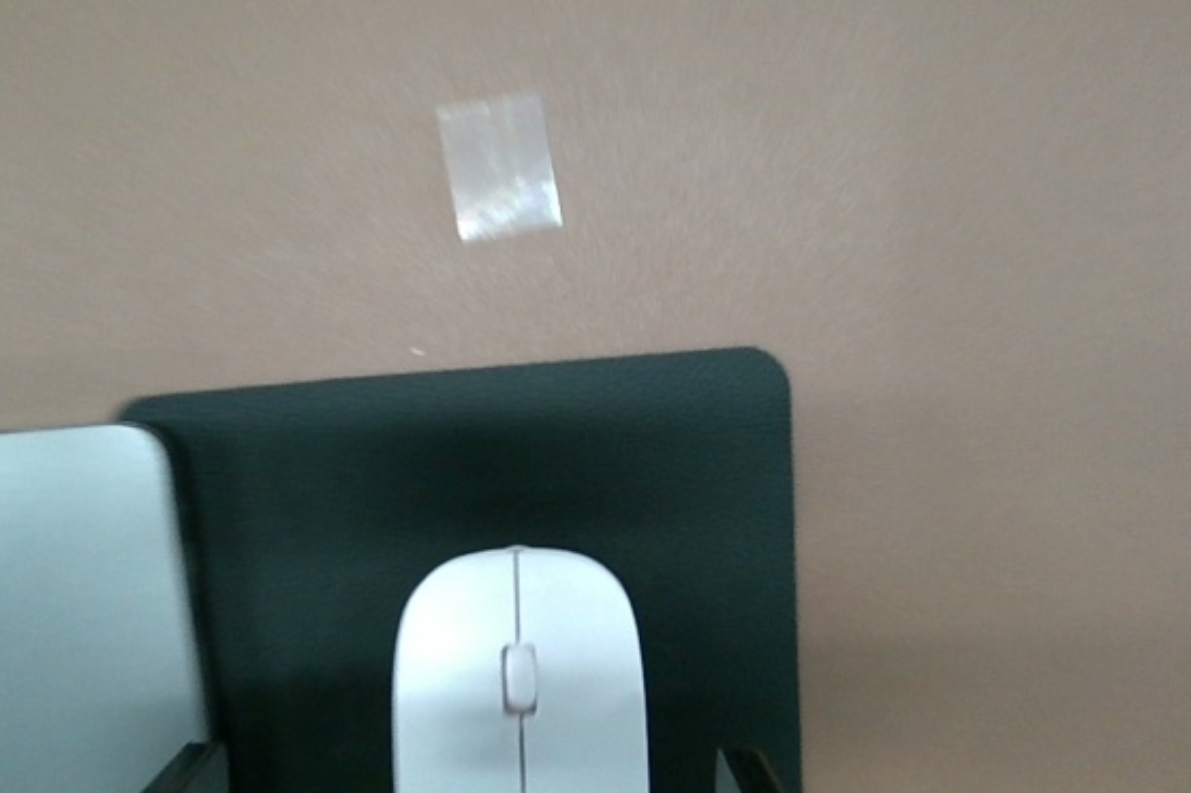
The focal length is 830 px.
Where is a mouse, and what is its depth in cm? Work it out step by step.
Location: (516, 667)
Opposite edges: (394, 751), (646, 751)
Apparent size = 646 - 394 = 252 px
Actual size ≈ 5.9 cm
Depth = focal length × actual size / apparent size = 830 × 5.9 / 252 = 19.4 cm
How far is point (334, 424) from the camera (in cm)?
19.1
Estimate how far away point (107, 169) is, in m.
0.183
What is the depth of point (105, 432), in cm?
18.3
